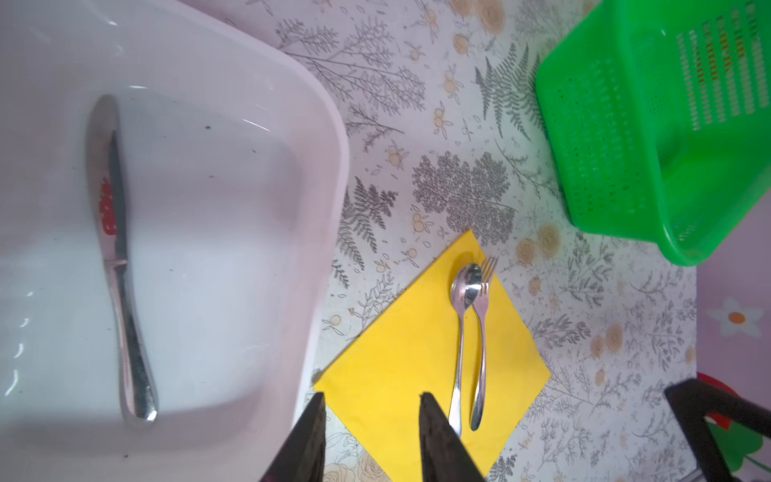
[request] Was the camera aimed too far left to have the silver knife seen at column 103, row 156 centred?
[reply] No.
[request] Which object has less sideways clearance from the picture's right border, the silver knife seen at column 103, row 156 or the spoon seen at column 467, row 285?
[reply] The spoon.
[request] At a constant speed, which of the silver knife seen at column 103, row 156 or the spoon seen at column 467, row 285 would the camera reach sooner if heading straight for it?
[reply] The silver knife.
[request] If you rotated this photo by 180 degrees, would the spoon seen at column 467, row 285 be the lower of the two, compared with the silver knife seen at column 103, row 156?
[reply] No.
[request] Someone says the silver knife seen at column 103, row 156 is nearer to the camera than the spoon seen at column 467, row 285. Are they right?
[reply] Yes.
